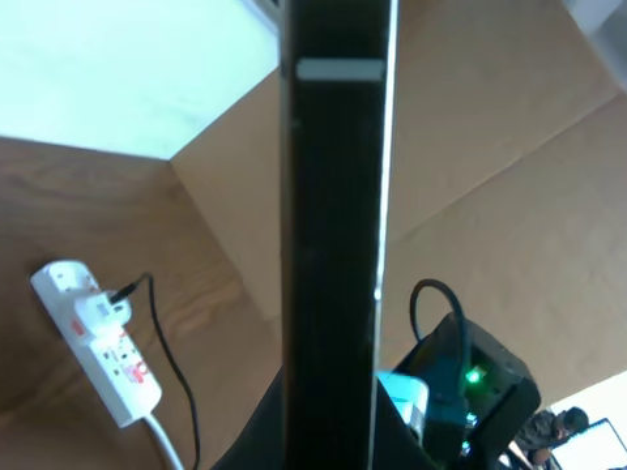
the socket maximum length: 20.3 centimeters
